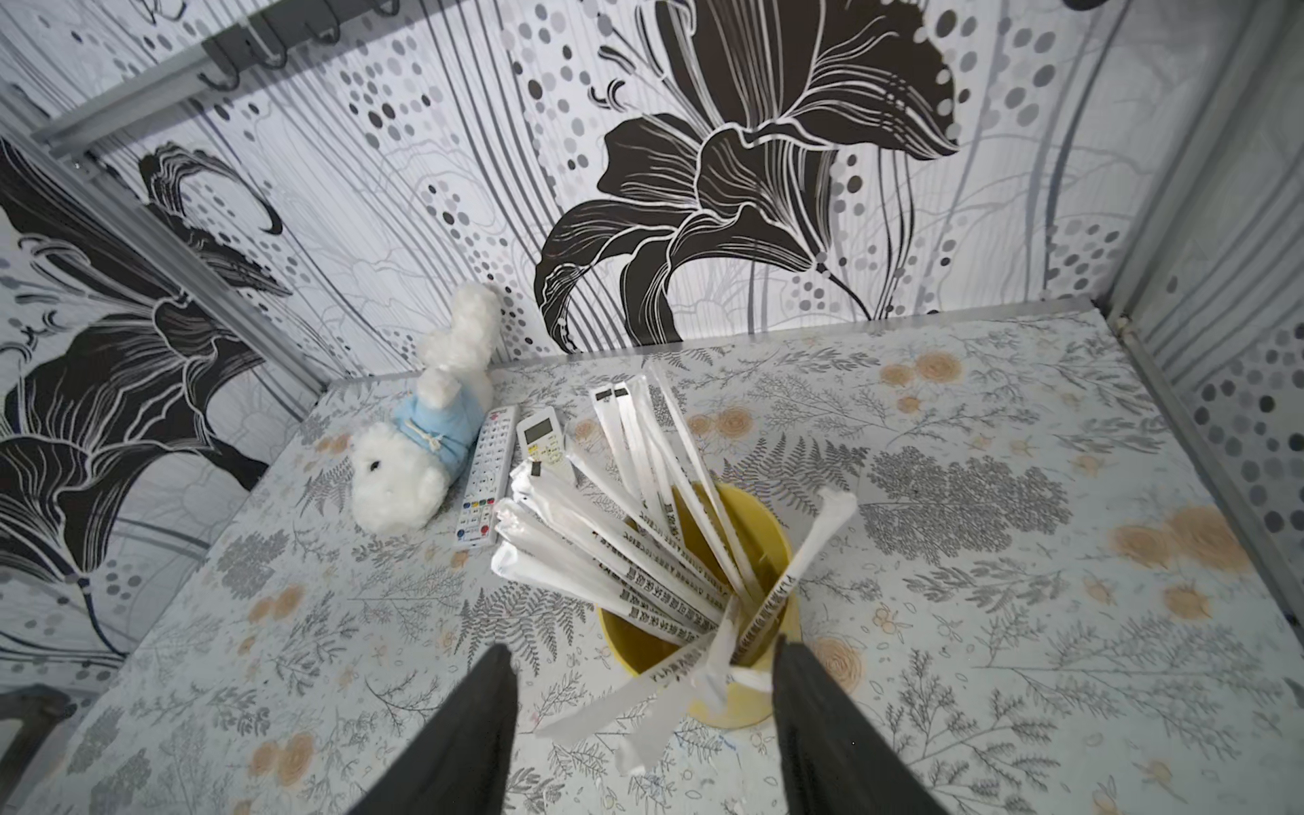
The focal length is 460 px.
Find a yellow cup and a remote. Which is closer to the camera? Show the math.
Yellow cup: pixel (767, 547), depth: about 29.0 cm
Remote: pixel (491, 462), depth: about 55.6 cm
Depths: 29.0 < 55.6
Closer to the camera: yellow cup
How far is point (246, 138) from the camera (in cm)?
53.9
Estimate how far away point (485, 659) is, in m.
0.087
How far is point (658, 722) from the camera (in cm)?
17.4
